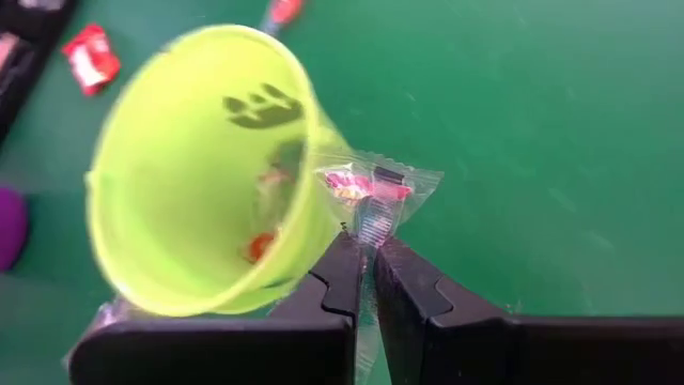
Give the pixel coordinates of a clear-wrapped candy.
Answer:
(374, 190)

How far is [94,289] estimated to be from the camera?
0.352 metres

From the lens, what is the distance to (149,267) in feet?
0.608

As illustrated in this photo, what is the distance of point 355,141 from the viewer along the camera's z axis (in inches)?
10.36

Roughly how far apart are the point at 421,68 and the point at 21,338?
0.504m

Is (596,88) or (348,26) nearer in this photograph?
(596,88)

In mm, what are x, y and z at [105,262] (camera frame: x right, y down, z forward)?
(-118, 36, 173)

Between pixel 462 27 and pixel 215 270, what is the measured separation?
0.778ft

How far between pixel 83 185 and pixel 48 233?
75 millimetres

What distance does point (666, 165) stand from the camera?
0.184 metres

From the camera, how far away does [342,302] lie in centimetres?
6.4

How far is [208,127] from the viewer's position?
0.242 m

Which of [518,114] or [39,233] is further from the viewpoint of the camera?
[39,233]

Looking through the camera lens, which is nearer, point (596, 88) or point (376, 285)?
point (376, 285)

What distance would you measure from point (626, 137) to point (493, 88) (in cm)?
8.0

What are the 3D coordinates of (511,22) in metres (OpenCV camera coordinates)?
(0.116, -0.113, 0.233)

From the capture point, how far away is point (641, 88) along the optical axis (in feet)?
0.640

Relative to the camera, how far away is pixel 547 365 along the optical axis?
0.037 metres
